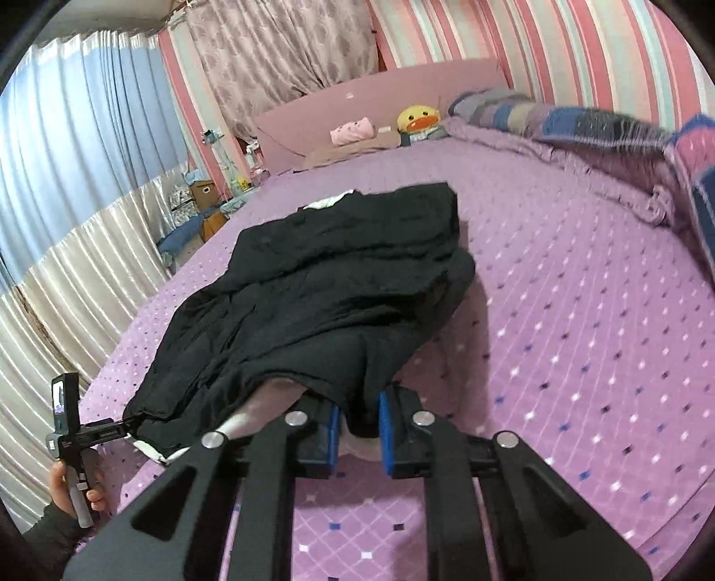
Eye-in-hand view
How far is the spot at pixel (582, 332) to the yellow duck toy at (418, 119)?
They're about 67.3in apart.
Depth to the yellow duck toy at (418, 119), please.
Approximately 58.2in.
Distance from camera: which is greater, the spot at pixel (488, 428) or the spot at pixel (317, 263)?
The spot at pixel (317, 263) sits farther back.
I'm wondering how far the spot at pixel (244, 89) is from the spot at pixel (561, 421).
Looks like 97.9in.
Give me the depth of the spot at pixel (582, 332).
Close to 9.0in.
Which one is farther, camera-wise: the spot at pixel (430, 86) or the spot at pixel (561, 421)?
The spot at pixel (430, 86).
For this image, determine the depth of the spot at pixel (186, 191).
It's about 71.2in away.
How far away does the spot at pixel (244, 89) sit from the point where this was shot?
It's roughly 62.9in from the lens.
